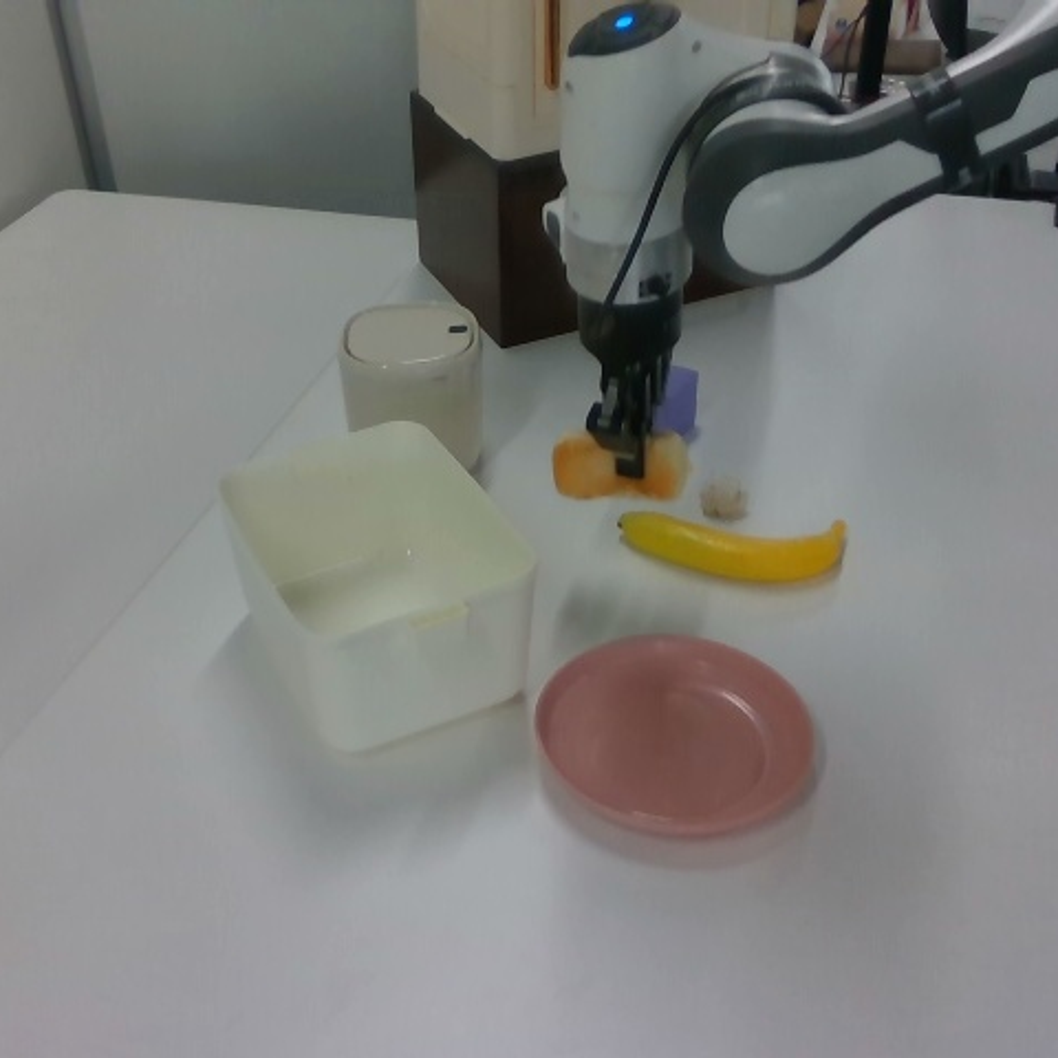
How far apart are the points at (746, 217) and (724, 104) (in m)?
0.092
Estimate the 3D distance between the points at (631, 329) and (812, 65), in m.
0.206
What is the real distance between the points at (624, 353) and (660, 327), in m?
0.031
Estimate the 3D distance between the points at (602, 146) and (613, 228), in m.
0.059
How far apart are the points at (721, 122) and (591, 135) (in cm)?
8.4
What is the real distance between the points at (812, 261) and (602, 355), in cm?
20.4
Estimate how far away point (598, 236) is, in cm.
89.8
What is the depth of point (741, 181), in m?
0.771
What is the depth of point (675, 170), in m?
0.872
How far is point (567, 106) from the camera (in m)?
0.853
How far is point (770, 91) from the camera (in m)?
0.810
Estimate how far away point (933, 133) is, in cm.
74.9
